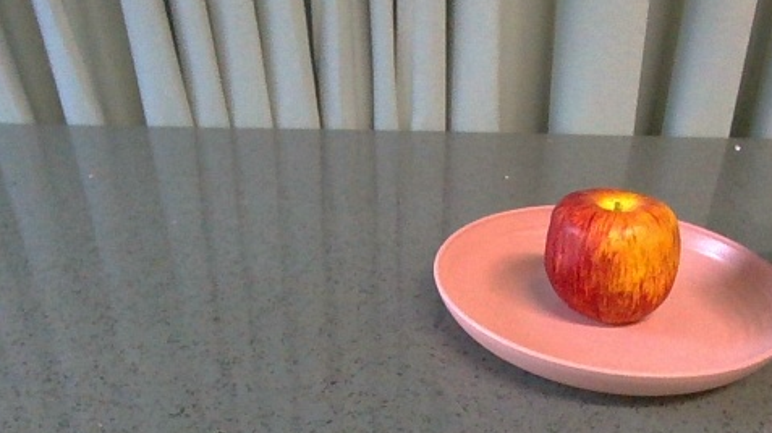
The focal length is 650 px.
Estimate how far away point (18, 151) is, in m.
0.629
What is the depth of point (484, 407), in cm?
29.3
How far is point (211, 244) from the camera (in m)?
0.447
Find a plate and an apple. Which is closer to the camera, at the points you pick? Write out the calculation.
Plate: at (727, 317), depth ≈ 35.2 cm
Apple: at (612, 239), depth ≈ 31.6 cm
Compare the depths: 31.6 < 35.2
Closer: apple
